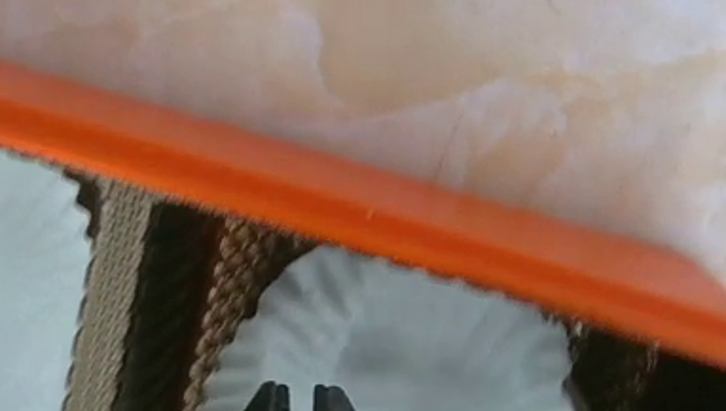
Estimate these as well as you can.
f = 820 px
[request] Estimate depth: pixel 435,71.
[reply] 16.3 cm
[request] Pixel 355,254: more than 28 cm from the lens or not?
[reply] no
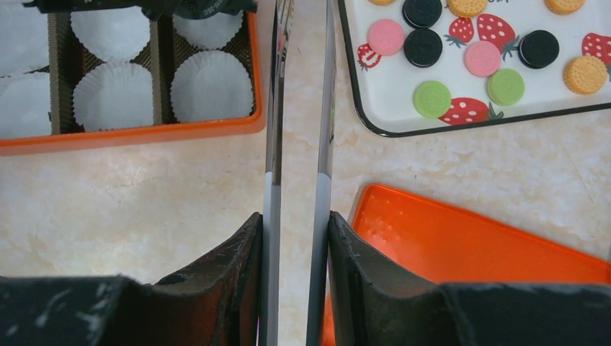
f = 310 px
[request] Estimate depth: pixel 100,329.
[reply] 3.1 cm
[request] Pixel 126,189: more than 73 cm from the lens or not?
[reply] no
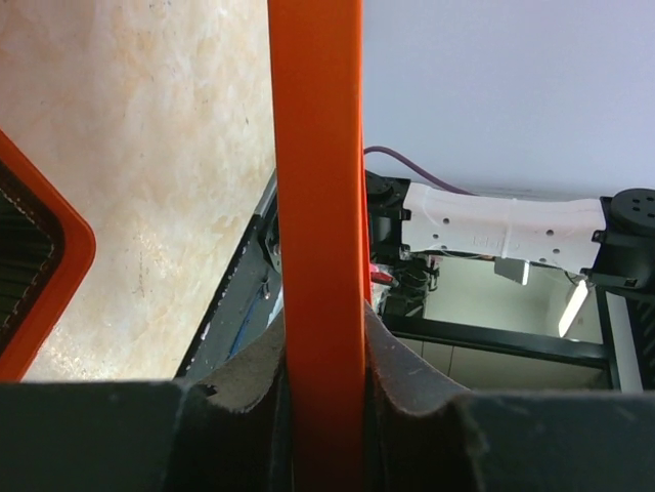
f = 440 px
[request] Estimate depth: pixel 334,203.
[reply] 8.0 cm
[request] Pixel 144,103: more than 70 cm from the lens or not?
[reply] no
